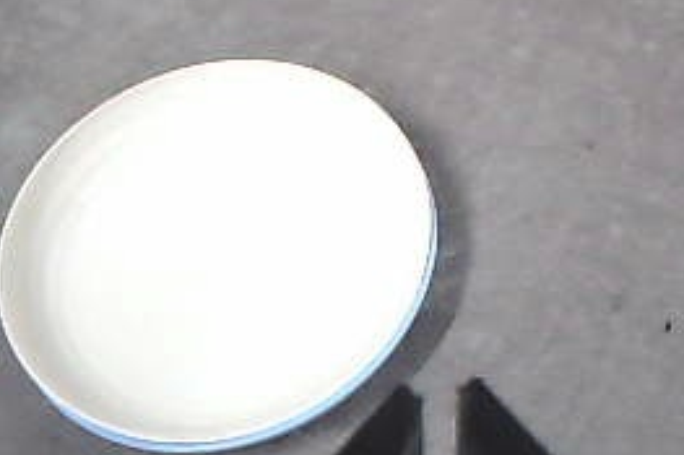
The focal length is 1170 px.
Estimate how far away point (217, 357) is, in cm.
52.1
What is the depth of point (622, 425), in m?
0.49
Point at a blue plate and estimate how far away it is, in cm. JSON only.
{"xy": [420, 282], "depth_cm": 52.6}
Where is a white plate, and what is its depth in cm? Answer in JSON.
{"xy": [214, 253], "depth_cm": 55.5}
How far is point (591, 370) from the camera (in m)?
0.50
